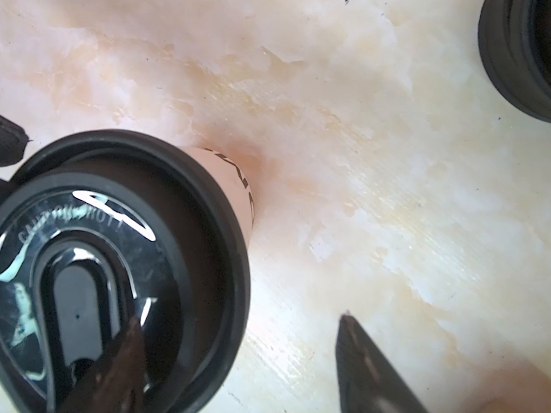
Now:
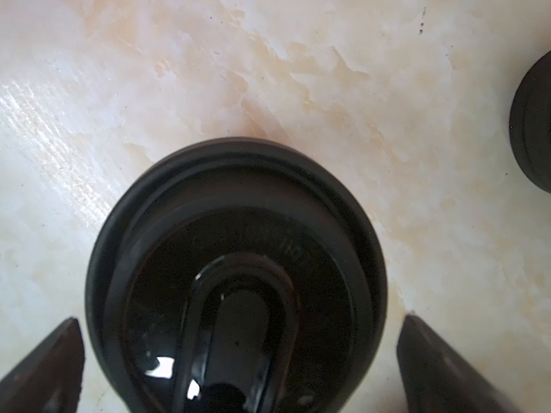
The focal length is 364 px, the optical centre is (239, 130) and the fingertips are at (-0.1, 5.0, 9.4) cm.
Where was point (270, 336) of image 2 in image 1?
[100, 301]
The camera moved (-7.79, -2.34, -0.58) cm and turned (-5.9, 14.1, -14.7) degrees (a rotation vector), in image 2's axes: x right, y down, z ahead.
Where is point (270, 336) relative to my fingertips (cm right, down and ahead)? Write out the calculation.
In image 1: (100, 301)
Lens distortion: small
With the camera's turn undone = (100, 301) rotated by (5.9, -14.1, 14.7) degrees = (-48, 223)
Disparity in x = -48 - 270 = -318 px
Pixels from centre = -48 - 239 = -287 px
Depth = (focal length * move right - pixels from centre * move ahead) / disparity = (364 * (-7.79) - (-287) * (-0.58)) / (-318) = (-2835.56 - 166.46) / (-318) = -3002.02 / (-318) = 9.4 cm
Right of the camera ≈ 0.8 cm
Down from the camera ≈ 5.0 cm
Offset = (right, down, depth) - fingertips = (0.8, 5.0, 9.4) - (-0.1, 5.0, 9.4) = (0.9, 0.0, 0.0) cm
Is that point where the fingertips would close? yes
